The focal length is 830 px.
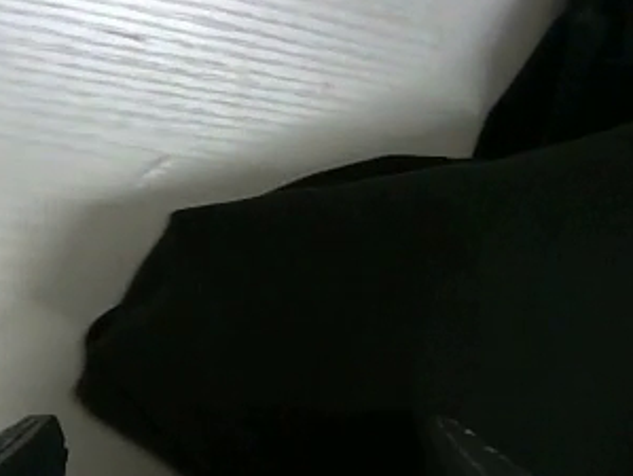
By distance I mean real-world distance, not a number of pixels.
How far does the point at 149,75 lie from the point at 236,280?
7.0cm

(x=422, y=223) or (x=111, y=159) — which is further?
(x=111, y=159)

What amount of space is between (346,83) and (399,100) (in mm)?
19

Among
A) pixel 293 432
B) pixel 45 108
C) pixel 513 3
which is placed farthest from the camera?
pixel 513 3

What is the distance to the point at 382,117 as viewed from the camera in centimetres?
24.2

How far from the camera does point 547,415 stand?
0.165m

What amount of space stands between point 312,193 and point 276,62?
60 millimetres

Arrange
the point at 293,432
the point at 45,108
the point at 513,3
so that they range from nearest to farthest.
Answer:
the point at 293,432 < the point at 45,108 < the point at 513,3

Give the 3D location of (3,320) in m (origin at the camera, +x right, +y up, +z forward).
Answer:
(-0.075, -0.020, 0.195)

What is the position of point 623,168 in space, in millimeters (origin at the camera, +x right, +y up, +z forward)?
(65, 14, 183)

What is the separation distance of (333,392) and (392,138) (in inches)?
4.36

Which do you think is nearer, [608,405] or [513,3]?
[608,405]

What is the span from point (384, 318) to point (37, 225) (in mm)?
90

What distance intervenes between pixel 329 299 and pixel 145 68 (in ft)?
0.270

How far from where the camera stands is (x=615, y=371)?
0.567 feet

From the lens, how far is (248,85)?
21.9cm

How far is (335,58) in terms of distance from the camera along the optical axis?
0.757 feet

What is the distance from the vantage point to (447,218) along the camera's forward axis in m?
0.167

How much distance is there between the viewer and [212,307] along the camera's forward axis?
0.518 feet

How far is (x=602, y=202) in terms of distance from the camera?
0.581ft

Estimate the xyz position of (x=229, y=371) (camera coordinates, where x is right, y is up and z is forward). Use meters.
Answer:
(-0.016, -0.025, 0.153)

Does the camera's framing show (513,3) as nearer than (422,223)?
No

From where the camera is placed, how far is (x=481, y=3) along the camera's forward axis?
0.253m
